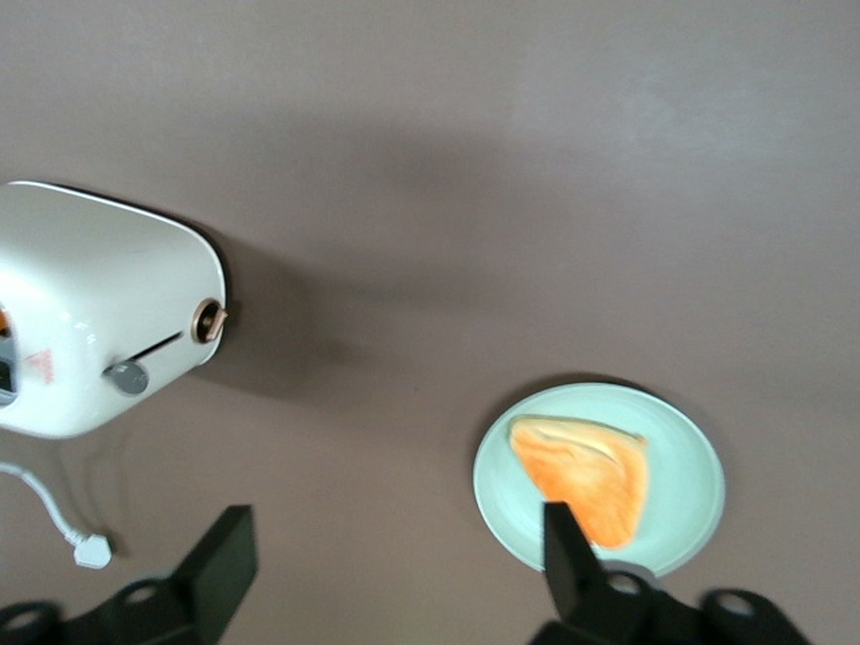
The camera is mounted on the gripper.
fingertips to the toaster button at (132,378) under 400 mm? Yes
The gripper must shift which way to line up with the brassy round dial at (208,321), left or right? The answer is left.
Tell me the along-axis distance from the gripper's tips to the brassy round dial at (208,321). Roughly 274 mm ahead of the tips.
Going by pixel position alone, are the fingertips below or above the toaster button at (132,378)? The fingertips appear below the toaster button at (132,378) in the camera image.
